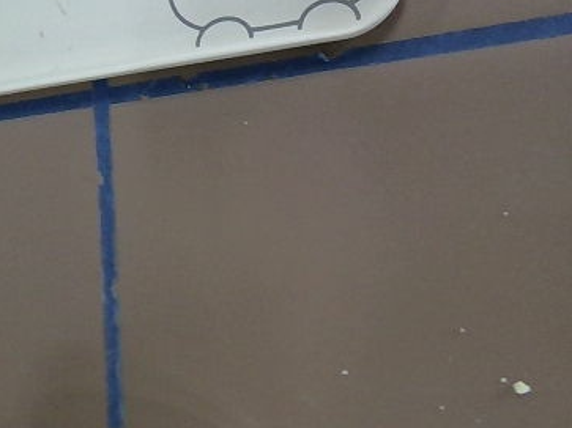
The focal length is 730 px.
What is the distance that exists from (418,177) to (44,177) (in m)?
0.21

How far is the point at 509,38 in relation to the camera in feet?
1.10

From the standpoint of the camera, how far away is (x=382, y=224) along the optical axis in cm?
35.5

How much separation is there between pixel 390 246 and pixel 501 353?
0.07 meters

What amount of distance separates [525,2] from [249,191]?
0.16 meters

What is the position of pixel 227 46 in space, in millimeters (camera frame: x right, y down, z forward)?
(-30, -88, 378)

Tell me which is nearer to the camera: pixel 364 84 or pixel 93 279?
pixel 364 84

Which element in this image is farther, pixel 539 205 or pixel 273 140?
pixel 273 140

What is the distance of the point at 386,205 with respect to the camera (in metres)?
0.35

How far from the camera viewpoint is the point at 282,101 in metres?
0.37

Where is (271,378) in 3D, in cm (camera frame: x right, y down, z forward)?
(-0.7, 8.3, 37.3)

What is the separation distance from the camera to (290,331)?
0.37 meters

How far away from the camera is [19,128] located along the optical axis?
0.43 meters

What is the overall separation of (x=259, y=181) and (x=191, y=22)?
0.09 metres

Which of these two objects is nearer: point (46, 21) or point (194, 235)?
point (194, 235)

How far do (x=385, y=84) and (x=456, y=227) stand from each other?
0.256 feet

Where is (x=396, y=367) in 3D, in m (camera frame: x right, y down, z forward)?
(0.053, 0.074, 0.353)

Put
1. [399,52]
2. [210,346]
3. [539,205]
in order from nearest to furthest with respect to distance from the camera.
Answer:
[539,205] → [399,52] → [210,346]

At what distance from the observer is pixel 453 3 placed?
34.3cm

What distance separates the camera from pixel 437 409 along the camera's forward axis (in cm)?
34.6

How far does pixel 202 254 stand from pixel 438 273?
124mm

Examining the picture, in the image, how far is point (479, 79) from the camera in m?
0.34

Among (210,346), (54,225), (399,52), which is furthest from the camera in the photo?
(54,225)
